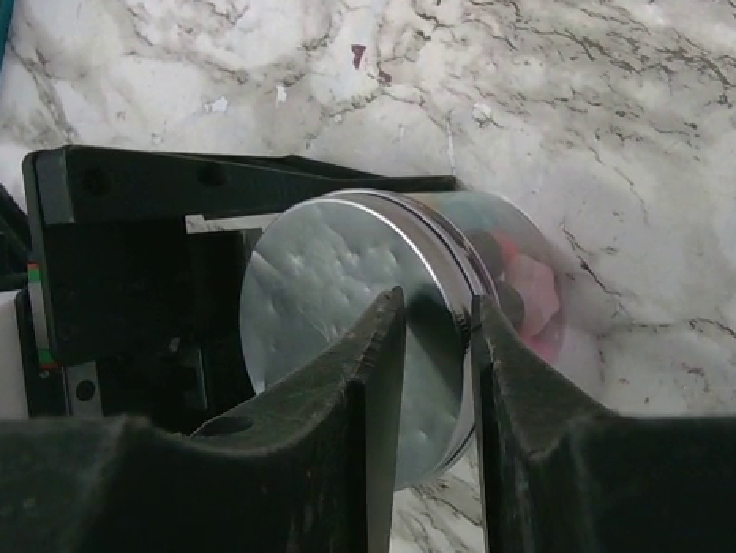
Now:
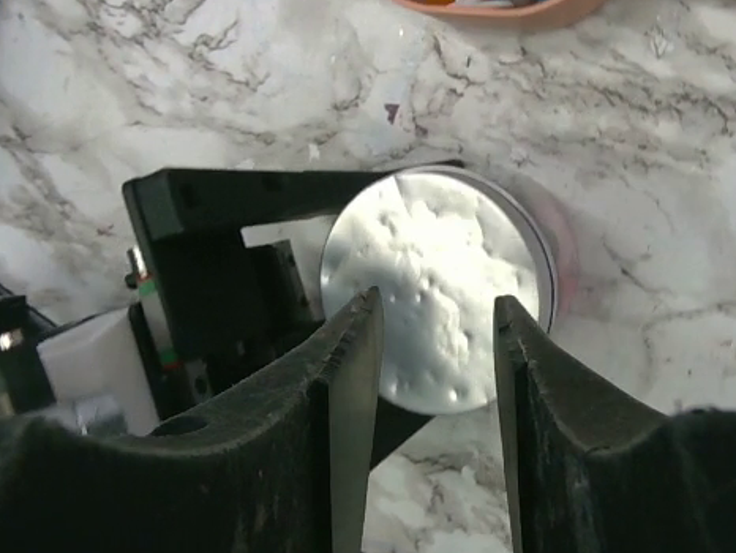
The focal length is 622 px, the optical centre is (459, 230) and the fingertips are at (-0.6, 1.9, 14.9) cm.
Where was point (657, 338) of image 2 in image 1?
[614, 353]
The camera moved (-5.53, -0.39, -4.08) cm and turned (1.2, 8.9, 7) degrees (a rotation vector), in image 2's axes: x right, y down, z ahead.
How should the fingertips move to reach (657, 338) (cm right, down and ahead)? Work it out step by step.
Match in image 1: (614, 353)
Lens distortion: small
Without the rotation = (614, 353) rotated by (-1.2, -8.9, -7) degrees = (529, 349)
Shift in x = 529 - 657 = -128 px
Pixels from centre = 529 - 459 = 70 px
Depth = (focal length * move right - pixels from centre * move ahead) / shift = (622 * (-5.53) - 70 * (-4.08)) / (-128) = (-3439.66 - (-285.6)) / (-128) = -3154.06 / (-128) = 24.6 cm
Right of the camera = (x - centre x) * depth / focal length = (657 - 459) * 24.6 / 622 = 7.8 cm
Down from the camera = (y - centre y) * depth / focal length = (338 - 230) * 24.6 / 622 = 4.3 cm
Offset = (right, down, depth) - fingertips = (7.8, 4.3, 24.6) - (-0.6, 1.9, 14.9) = (8.4, 2.4, 9.7) cm
Would the fingertips close on that exact spot? no
